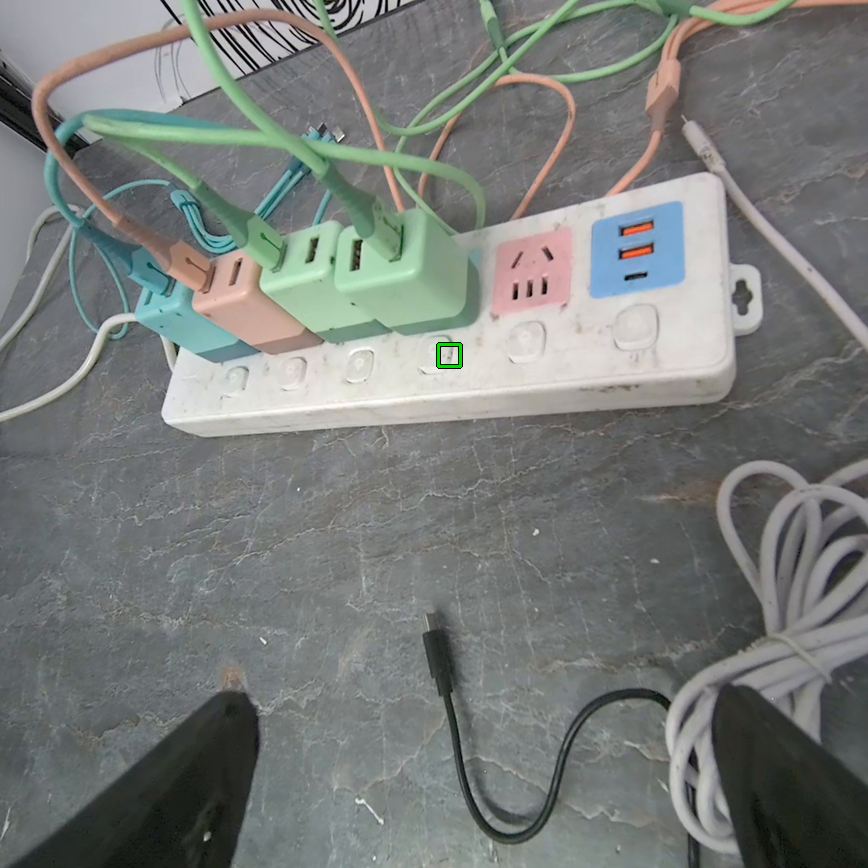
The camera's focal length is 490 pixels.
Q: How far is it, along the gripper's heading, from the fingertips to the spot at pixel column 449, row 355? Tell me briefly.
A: Around 0.137 metres forward.
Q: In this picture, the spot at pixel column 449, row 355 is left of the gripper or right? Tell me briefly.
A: Left, as far as I can tell.
